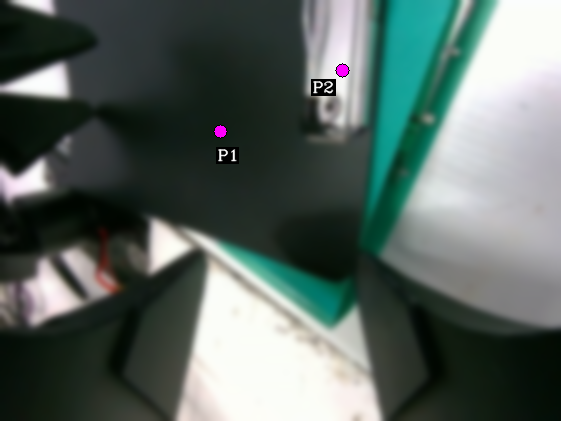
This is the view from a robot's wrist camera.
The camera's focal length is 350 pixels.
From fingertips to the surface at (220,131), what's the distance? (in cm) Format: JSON {"result_cm": 8.8}
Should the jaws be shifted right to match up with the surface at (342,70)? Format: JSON {"result": true}
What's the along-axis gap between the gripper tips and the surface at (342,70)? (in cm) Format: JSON {"result_cm": 4.8}
